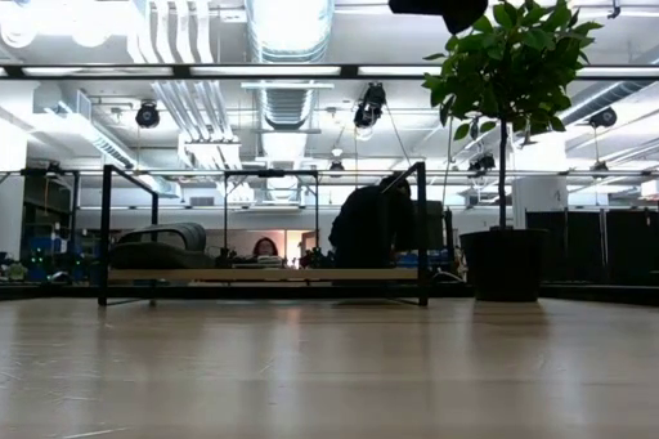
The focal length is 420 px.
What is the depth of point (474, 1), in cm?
35.0
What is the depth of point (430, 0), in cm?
34.6
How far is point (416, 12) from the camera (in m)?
0.352
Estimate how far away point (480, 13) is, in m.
0.384
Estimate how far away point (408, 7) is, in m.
0.344
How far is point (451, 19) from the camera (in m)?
0.416
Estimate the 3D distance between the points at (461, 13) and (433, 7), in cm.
3.3
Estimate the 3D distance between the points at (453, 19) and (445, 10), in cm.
7.6
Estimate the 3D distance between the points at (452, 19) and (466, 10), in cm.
6.5
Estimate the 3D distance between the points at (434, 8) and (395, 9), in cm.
3.3
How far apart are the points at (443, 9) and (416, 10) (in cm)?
2.3
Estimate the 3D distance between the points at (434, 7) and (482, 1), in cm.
7.2
